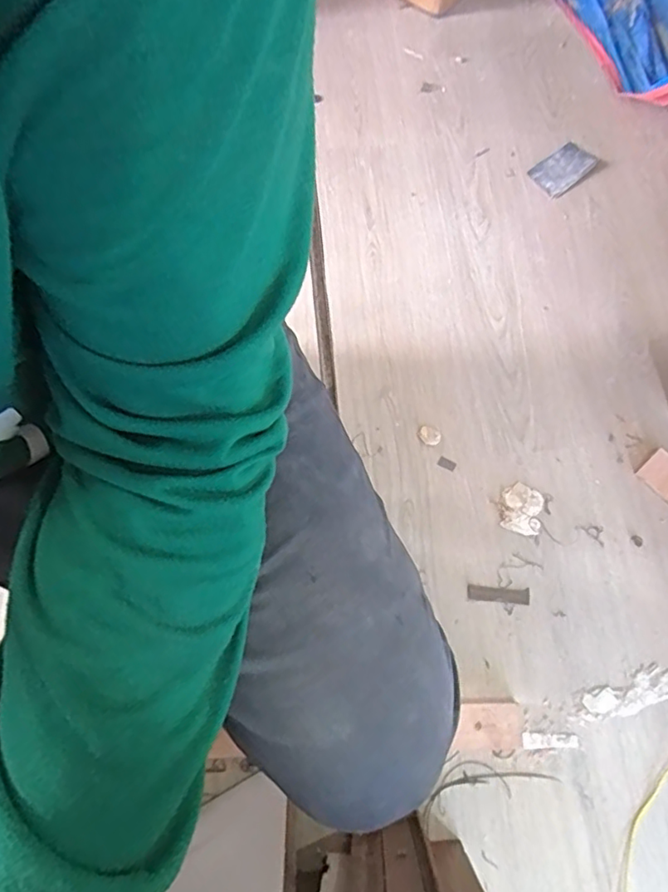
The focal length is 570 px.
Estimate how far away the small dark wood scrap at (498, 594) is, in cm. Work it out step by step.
Endpoints: (466, 592), (530, 597)
True size ≈ 8.6 cm
Size in pixels = √((530 − 466)² + (597 − 592)²) = 64 px
Depth = focal length × true size / size in pixels = 570 × 8.6 / 64 = 76.6 cm
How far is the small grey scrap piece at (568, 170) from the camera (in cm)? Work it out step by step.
Endpoints: (539, 188), (588, 151)
True size ≈ 11.0 cm
Size in pixels = √((588 − 539)² + (188 − 151)²) = 61 px
Depth = focal length × true size / size in pixels = 570 × 11.0 / 61 = 102.8 cm
